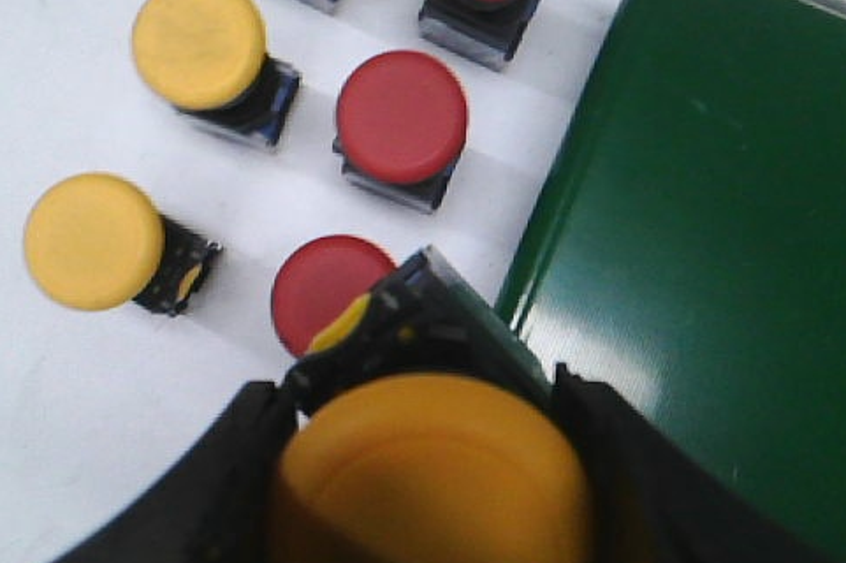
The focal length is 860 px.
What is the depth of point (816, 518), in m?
0.238
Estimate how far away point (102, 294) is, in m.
0.239
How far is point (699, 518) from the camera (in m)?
0.083
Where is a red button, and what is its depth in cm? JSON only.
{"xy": [401, 108], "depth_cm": 24.4}
